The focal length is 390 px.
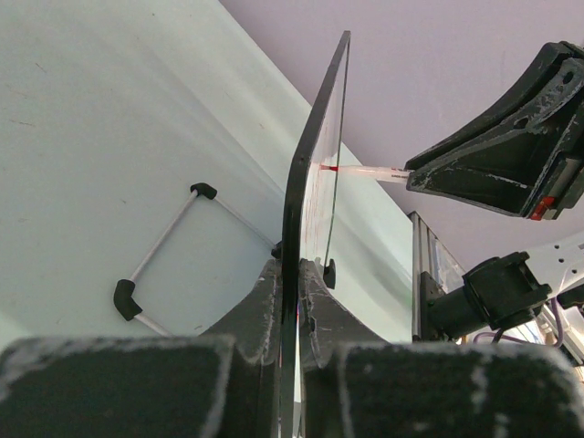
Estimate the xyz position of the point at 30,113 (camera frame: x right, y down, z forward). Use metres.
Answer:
(-0.185, -0.075, 0.279)

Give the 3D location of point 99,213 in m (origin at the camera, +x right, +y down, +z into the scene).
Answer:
(-0.133, -0.003, 0.272)

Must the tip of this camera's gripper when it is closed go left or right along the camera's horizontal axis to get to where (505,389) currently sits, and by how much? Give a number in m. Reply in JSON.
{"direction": "right", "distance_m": 0.017}

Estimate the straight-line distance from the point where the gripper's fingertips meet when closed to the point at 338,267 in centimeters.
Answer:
32.7

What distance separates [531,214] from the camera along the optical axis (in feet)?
0.861

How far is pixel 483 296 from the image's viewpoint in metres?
0.504

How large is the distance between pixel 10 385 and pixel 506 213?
0.964 feet

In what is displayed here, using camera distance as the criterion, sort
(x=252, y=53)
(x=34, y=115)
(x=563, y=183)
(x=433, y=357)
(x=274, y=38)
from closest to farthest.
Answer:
(x=433, y=357)
(x=563, y=183)
(x=34, y=115)
(x=252, y=53)
(x=274, y=38)

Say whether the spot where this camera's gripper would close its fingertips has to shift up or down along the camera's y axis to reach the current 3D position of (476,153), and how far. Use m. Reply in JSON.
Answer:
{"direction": "up", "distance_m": 0.062}

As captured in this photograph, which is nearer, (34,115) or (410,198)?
(34,115)

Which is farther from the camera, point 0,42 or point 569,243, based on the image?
point 569,243

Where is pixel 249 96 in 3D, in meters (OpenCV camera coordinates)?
(-0.061, -0.176, 0.565)

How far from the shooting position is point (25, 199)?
240 mm

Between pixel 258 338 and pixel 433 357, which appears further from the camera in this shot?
pixel 258 338

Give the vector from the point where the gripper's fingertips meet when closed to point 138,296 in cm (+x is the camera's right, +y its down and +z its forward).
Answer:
(-10.0, 3.1, 10.6)

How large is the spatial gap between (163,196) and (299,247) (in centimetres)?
23.1

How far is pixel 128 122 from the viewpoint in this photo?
34.7 cm

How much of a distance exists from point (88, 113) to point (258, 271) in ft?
0.634

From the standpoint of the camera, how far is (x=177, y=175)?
35.4 cm

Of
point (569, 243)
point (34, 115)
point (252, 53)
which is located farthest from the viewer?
point (252, 53)

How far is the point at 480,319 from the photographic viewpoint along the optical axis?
1.687 ft

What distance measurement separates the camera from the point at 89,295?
0.234 meters

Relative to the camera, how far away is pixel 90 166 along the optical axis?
289 millimetres

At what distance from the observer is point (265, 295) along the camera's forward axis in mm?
104

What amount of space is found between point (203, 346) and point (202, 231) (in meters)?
0.307

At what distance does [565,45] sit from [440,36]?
1.590ft

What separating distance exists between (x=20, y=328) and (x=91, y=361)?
0.209 meters
